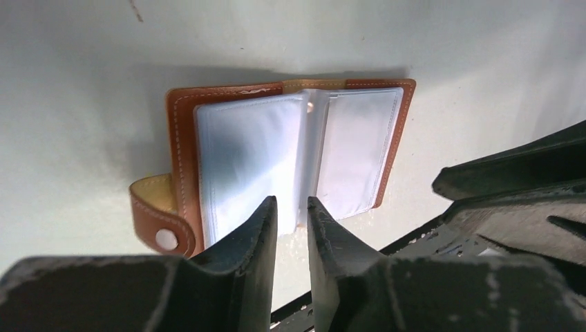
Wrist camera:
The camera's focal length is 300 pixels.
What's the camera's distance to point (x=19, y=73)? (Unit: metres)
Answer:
Its depth is about 0.107 metres.
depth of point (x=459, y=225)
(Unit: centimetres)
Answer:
Somewhere near 12.7 centimetres.
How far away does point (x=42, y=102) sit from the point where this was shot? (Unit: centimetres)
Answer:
Point (x=42, y=102) sits about 11.4 centimetres away.
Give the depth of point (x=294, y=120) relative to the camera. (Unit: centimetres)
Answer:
16.5 centimetres.
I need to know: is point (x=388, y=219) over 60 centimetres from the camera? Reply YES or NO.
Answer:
NO
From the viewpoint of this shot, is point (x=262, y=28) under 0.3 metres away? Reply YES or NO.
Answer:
YES
